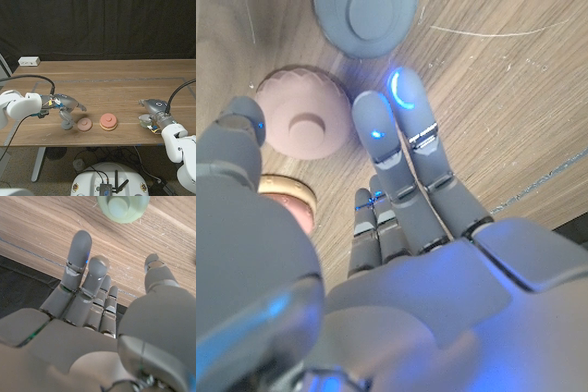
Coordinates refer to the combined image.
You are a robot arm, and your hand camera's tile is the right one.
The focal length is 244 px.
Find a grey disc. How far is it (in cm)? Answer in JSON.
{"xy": [363, 20], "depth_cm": 13.5}
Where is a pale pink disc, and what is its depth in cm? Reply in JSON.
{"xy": [306, 111], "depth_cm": 18.2}
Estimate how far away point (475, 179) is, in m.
0.335
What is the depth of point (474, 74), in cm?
20.7
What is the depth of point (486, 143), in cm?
28.0
